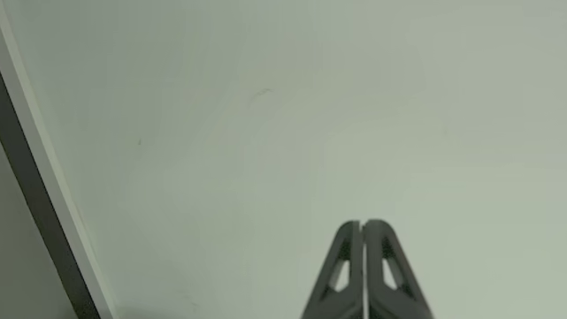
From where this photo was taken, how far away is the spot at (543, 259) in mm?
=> 610
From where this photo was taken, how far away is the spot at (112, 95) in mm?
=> 617
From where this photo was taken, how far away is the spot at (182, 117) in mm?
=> 613
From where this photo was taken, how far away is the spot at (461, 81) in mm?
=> 524
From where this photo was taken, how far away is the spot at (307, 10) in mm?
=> 522
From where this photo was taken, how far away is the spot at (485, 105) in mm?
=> 530
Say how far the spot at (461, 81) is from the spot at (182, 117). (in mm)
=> 368
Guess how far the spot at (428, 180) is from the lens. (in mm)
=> 590
